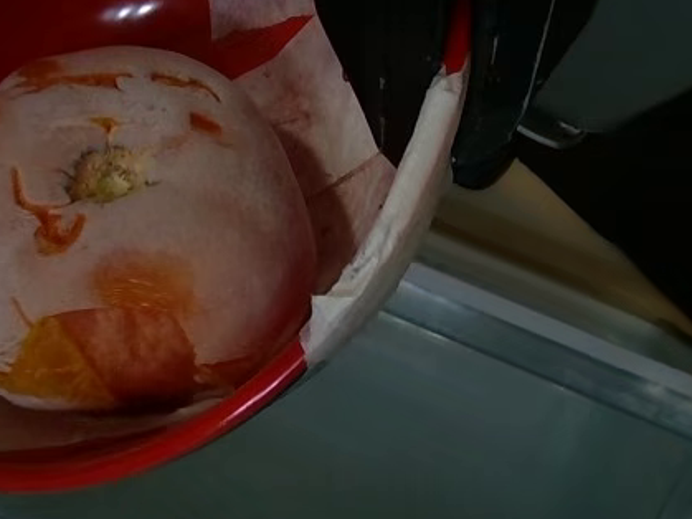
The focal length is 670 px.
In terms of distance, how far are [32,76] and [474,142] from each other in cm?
8.3

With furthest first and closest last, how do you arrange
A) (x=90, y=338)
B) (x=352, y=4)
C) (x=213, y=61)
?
(x=213, y=61)
(x=90, y=338)
(x=352, y=4)

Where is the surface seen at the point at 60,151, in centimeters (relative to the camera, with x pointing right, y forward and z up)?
(-4.6, 10.8, 1.7)

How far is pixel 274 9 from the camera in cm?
14.5

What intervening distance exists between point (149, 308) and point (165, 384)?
12 mm

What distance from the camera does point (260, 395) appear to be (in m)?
0.09

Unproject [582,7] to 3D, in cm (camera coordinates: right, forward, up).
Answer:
(2.4, 6.6, 2.6)

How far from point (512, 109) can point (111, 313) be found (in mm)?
63

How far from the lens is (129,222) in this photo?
0.10 m

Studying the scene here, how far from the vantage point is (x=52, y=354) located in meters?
0.10

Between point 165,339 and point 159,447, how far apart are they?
1.6 centimetres

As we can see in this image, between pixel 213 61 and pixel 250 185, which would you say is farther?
pixel 213 61

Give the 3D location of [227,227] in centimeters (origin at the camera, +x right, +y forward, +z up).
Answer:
(-1.8, 10.4, 0.5)

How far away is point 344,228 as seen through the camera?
4.92 inches

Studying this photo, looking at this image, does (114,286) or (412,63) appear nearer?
(412,63)

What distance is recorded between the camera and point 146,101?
0.367 feet

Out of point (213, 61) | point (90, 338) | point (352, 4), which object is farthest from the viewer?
point (213, 61)

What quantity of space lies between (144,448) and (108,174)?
43mm

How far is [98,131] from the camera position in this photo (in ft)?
0.36

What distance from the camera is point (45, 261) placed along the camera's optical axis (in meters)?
0.10

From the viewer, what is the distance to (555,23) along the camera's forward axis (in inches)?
2.58

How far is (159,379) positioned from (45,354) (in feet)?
0.06
